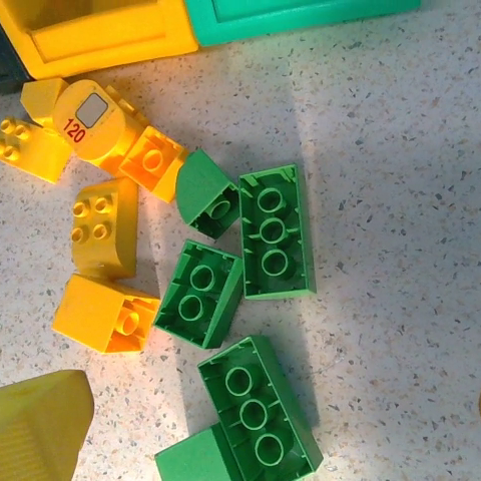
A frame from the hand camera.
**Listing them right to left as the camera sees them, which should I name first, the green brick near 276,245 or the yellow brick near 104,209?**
the green brick

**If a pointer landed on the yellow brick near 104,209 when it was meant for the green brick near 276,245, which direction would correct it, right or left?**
right

